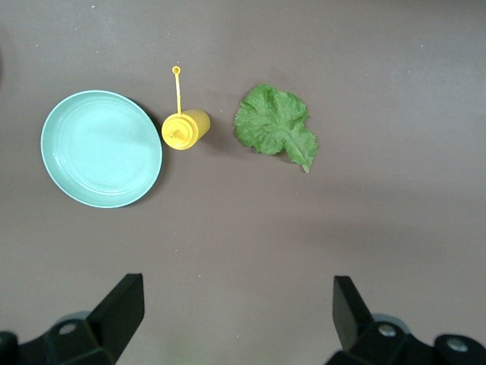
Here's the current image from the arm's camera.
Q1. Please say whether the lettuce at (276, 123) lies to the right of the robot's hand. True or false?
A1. True

